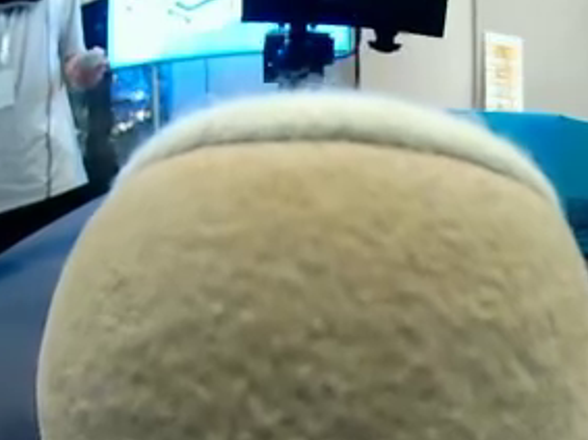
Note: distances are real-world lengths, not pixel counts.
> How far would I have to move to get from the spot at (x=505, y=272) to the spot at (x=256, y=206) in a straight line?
About 29 mm
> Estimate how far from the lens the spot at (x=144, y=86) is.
About 2069 mm
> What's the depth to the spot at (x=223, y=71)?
About 2003 mm
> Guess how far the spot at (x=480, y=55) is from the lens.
About 2047 mm
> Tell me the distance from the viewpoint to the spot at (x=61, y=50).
About 958 mm
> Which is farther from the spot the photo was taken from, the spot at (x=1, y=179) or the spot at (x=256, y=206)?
The spot at (x=1, y=179)
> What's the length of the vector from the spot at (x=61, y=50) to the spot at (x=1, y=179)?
About 354 mm
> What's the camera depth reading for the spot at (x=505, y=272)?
About 46 mm
